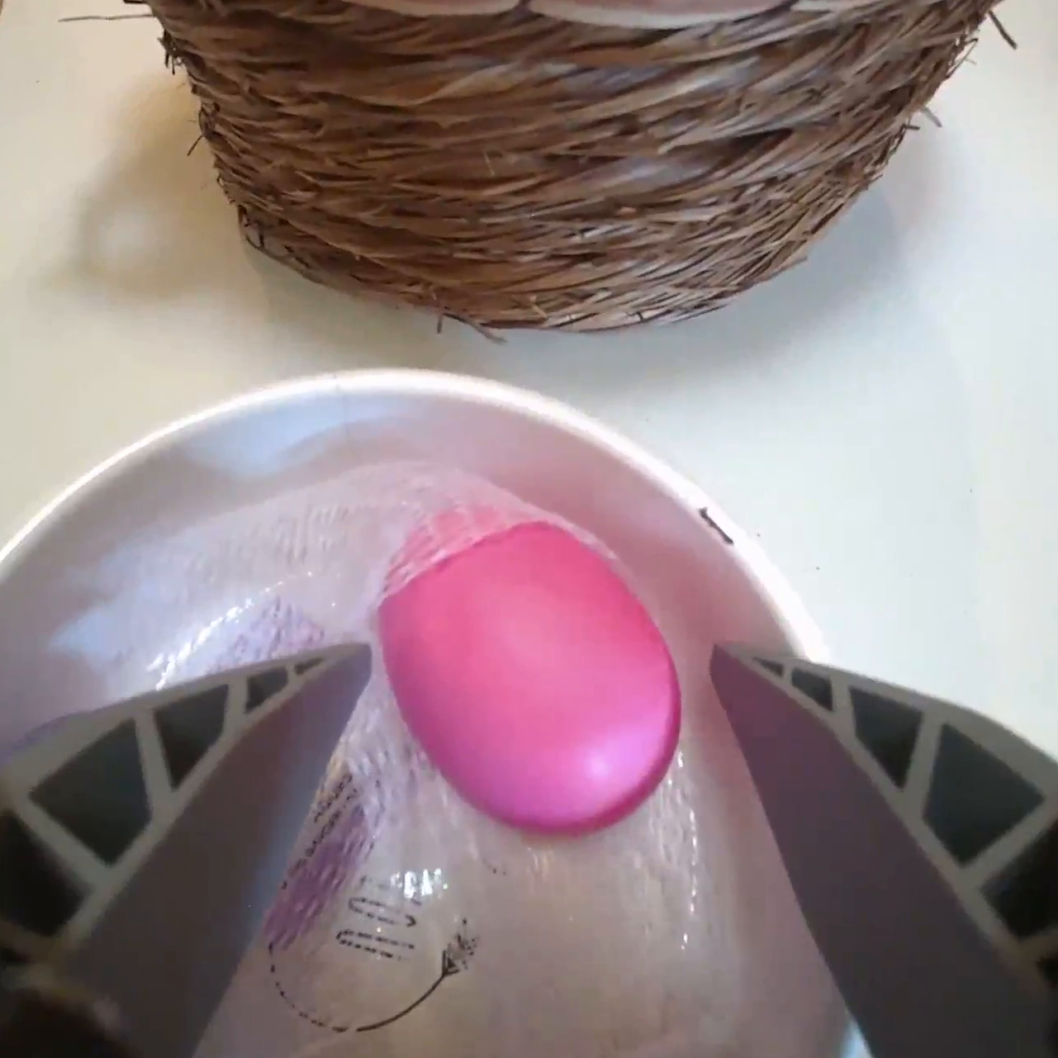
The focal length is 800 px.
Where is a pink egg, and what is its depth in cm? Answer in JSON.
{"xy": [533, 704], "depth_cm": 11.7}
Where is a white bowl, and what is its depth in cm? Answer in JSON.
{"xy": [31, 561], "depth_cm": 12.1}
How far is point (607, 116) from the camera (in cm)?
13.1
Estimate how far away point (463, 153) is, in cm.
14.2
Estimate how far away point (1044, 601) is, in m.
0.174
